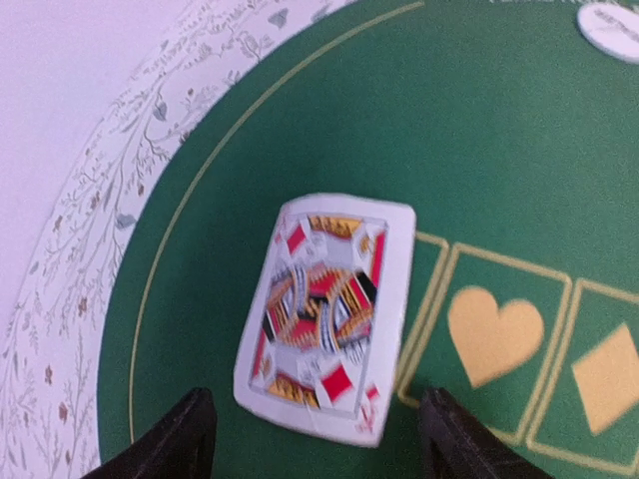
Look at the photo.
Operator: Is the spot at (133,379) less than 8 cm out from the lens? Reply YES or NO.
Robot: NO
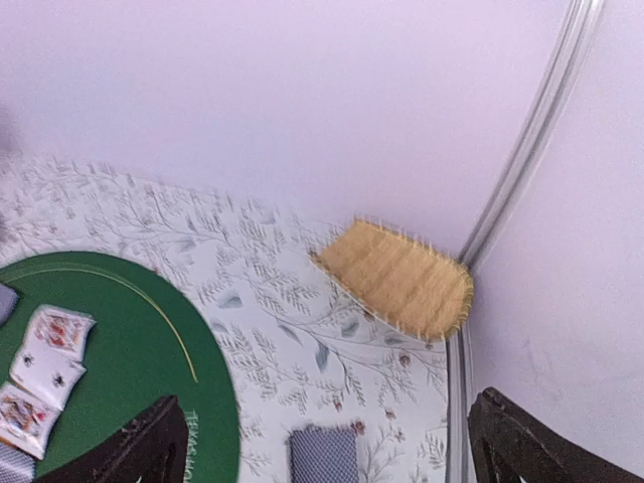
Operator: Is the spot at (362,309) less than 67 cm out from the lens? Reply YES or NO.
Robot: YES
